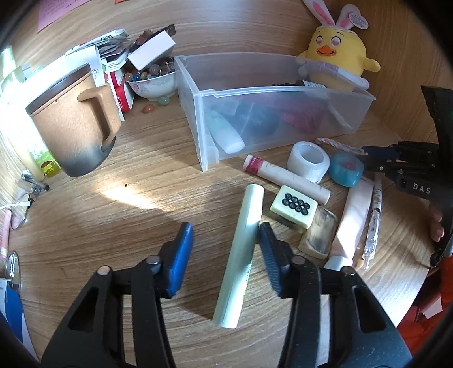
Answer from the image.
(1) Which of the pale green stick located at (241,249) or the table located at (119,215) is the shorter distance from the camera?
Solution: the pale green stick
(2) how wide the pale green stick located at (241,249) is (cm)?
Solution: 1.5 cm
